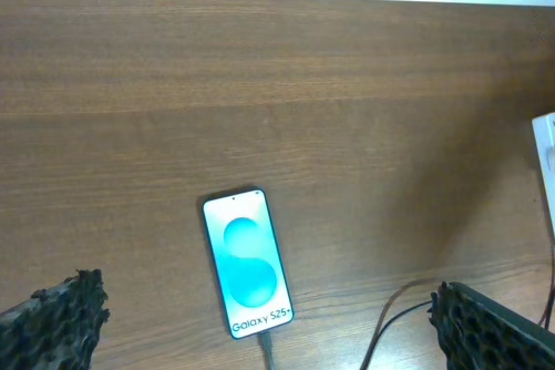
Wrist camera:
Question: Is the phone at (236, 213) rightward of where the gripper currently is? (Y/N)
Answer: N

Question: With 14 inches more along my pointing direction, would I still be short of the phone? (Y/N)
Answer: N

